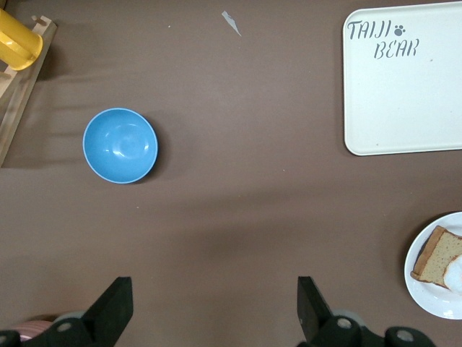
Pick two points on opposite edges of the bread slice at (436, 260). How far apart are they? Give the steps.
Physical size ~ 10.7 cm
Edges: (427, 282), (450, 232)
Size in the image = sqrt((450 - 427)**2 + (282 - 232)**2) = 55 px
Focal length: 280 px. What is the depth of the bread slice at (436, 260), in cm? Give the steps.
Depth = focal length * physical size / size in the image = 280 * 10.7 / 55 = 54.5 cm
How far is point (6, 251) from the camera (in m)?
0.583
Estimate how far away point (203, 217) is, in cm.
56.6
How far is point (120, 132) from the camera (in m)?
0.534
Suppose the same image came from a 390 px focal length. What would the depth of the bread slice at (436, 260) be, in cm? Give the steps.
Depth = focal length * physical size / size in the image = 390 * 10.7 / 55 = 75.9 cm
